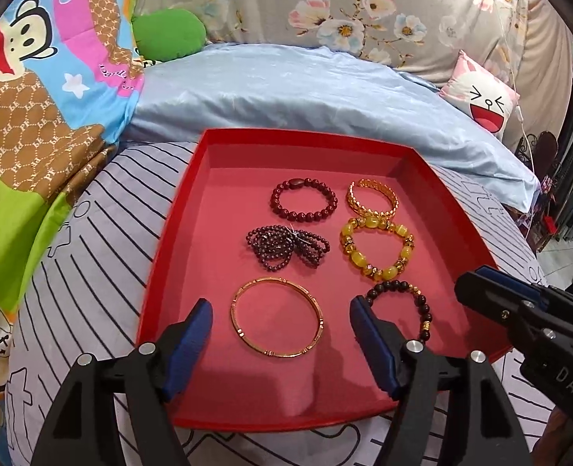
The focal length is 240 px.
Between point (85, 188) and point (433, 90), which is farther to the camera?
point (433, 90)

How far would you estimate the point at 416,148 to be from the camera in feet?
1.283

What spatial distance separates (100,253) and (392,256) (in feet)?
0.846

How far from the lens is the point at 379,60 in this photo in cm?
88.0

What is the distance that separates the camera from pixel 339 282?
6.77 inches

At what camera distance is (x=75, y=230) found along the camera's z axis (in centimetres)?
17.1

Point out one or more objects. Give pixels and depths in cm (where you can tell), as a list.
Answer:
- pillow (480, 93)
- tray (171, 232): 13.5 cm

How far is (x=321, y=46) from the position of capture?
2.764 ft

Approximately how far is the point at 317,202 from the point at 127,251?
7.09 inches

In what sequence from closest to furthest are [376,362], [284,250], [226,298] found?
[376,362] → [226,298] → [284,250]

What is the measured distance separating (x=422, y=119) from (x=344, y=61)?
0.577 meters

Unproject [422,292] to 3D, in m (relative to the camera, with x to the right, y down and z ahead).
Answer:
(0.114, 0.049, 0.170)

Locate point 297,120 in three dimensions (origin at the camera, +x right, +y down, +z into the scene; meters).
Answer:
(0.018, -0.184, 0.360)

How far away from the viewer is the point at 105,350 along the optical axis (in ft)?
0.366

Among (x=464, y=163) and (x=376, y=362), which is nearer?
(x=376, y=362)

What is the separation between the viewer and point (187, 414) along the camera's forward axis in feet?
0.322

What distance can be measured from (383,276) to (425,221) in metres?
0.103

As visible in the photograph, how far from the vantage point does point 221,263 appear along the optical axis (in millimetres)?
171
